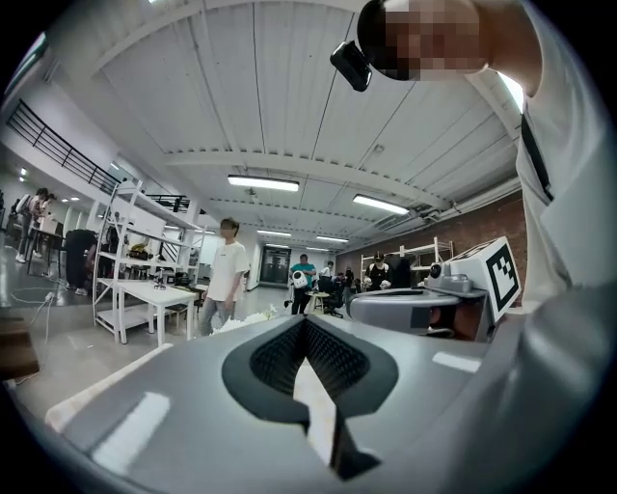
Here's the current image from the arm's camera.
Along the camera's viewing axis, the spot at column 188, row 328 is 140 cm out.
The depth of the spot at column 346, row 262 is 592 cm.
Measured from the camera, the farther of the spot at column 365, row 176 and the spot at column 263, row 145 is the spot at column 365, row 176.
The direct distance between the spot at column 218, row 122 and the spot at column 188, row 328 works out to 272 cm.
The spot at column 259, row 127 has a depth from the camera of 157 cm.
The spot at column 348, row 142 appears at a camera distance of 172 cm.
